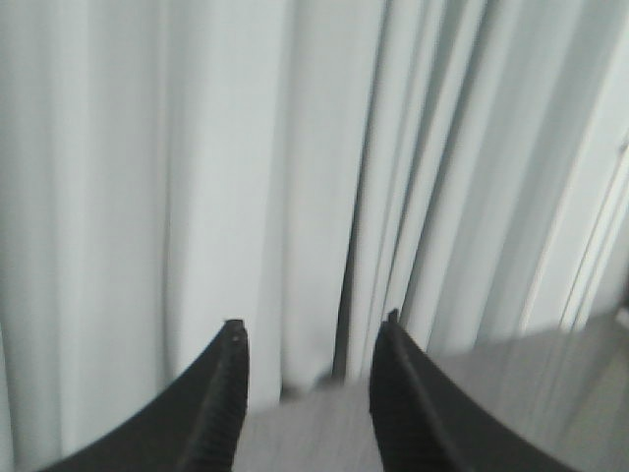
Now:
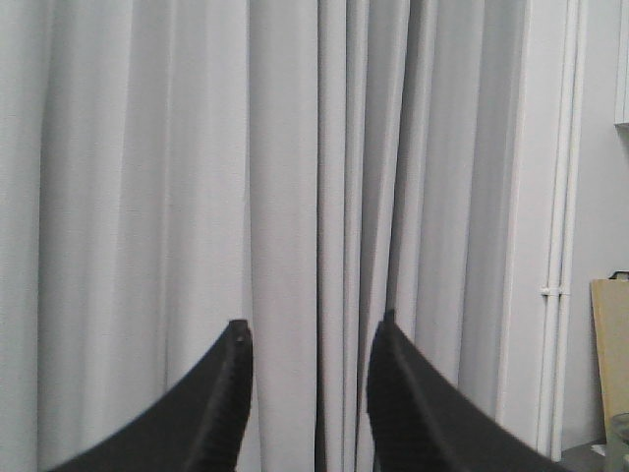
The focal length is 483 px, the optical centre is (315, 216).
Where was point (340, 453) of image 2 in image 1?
[370, 300]
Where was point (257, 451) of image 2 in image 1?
[279, 294]
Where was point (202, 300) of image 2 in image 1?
[218, 101]
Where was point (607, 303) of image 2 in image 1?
out of view
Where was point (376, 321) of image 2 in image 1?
[434, 154]
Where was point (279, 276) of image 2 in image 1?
[321, 82]
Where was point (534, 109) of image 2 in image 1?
out of view
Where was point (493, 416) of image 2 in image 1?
[533, 270]
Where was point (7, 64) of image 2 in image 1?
out of view
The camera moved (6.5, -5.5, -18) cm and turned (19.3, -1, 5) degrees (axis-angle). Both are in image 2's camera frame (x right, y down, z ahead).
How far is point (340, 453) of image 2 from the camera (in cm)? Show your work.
Match in image 1: (370, 300)
Lens distortion: small
Without the rotation = (370, 300) rotated by (-19.3, 1, -5) degrees = (402, 479)
Shift in x = 402 − 340 = 62 px
Pixels from centre = 402 − 315 = 87 px
Depth = (focal length × move right − pixels from centre × move ahead) / shift = (483 × 6.5 − 87 × (-18)) / 62 = (3139.5 − (-1566)) / 62 = 4705.5 / 62 = 75.9 cm
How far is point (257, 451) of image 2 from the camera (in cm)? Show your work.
Match in image 1: (279, 294)
Lens distortion: small
Without the rotation = (279, 294) rotated by (-19.3, 1, -5) degrees = (299, 481)
Shift in x = 299 − 257 = 42 px
Pixels from centre = 299 − 315 = -16 px
Depth = (focal length × move right − pixels from centre × move ahead) / shift = (483 × 6.5 − (-16) × (-18)) / 42 = (3139.5 − 288) / 42 = 2851.5 / 42 = 67.9 cm
